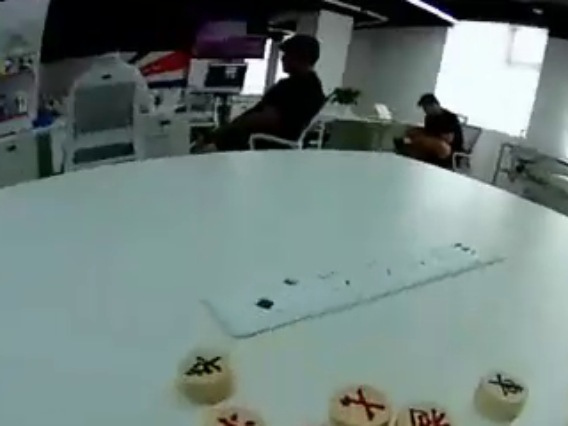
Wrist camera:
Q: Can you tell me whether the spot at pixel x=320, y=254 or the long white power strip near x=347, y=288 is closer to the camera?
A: Going with the long white power strip near x=347, y=288.
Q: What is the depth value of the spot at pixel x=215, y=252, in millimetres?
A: 311 mm.
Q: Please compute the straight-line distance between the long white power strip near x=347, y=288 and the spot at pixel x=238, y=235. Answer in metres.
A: My estimate is 0.13 m.
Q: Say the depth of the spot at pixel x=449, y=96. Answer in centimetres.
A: Depth: 497 cm.
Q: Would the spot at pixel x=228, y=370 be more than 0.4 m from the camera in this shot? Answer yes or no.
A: No
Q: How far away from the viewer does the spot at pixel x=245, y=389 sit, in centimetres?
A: Close to 16 cm.
